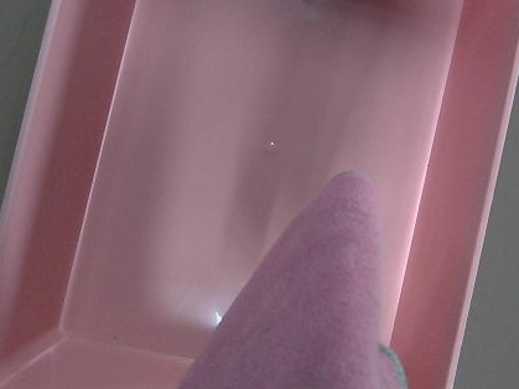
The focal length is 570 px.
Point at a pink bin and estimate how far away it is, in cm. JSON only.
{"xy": [257, 39], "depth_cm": 39.8}
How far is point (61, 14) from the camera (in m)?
0.293
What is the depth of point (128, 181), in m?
0.387
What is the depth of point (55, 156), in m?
0.321
